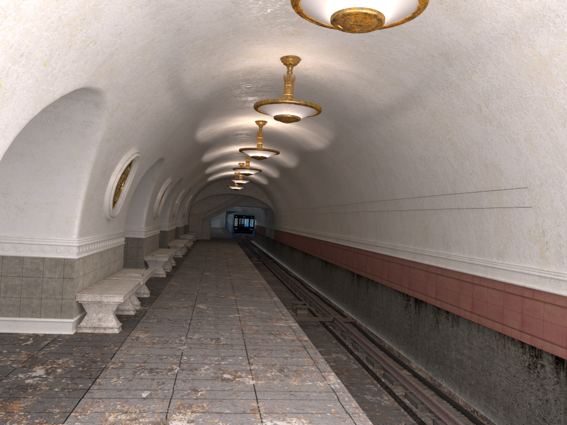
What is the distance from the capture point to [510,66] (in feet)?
16.3

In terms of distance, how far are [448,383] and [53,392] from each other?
6.13 meters

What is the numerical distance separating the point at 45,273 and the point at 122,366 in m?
1.97

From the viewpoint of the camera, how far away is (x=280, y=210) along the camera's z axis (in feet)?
93.4

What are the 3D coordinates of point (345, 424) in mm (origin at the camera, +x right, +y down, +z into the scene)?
(505, 1718, 3983)

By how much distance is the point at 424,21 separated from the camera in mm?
5197

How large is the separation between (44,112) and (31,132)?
40 centimetres

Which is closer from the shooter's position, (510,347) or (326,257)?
(510,347)

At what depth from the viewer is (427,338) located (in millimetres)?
8906

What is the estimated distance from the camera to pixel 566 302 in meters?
5.34

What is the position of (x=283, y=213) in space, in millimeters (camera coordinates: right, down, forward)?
(15, 77, 27469)

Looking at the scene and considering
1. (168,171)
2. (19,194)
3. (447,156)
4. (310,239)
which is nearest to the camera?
(19,194)

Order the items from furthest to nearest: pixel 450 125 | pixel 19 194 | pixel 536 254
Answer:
pixel 450 125, pixel 19 194, pixel 536 254

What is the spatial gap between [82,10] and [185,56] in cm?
250

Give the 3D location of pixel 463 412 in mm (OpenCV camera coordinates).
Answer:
(2574, 2859, 7014)

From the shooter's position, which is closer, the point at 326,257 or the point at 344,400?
the point at 344,400

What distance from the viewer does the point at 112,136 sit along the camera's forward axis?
21.1 feet

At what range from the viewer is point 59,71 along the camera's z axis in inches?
157

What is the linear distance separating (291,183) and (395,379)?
13.0 m

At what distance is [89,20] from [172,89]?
3.22 metres

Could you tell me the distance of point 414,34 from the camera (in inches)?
217

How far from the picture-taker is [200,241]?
98.7 ft

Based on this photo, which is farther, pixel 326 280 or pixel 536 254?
pixel 326 280
